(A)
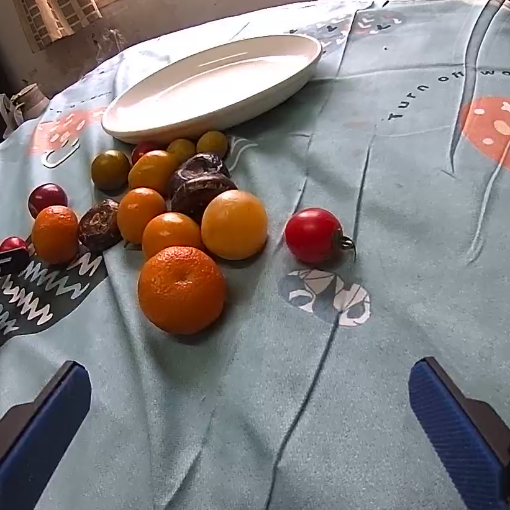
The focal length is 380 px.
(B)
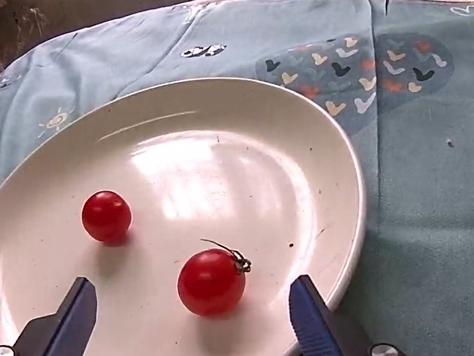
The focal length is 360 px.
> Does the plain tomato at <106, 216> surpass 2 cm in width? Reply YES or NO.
YES
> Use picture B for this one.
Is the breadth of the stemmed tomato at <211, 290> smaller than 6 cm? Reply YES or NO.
YES
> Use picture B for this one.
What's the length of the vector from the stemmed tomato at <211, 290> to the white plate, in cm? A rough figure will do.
10 cm
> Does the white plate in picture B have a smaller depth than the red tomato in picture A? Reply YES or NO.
NO
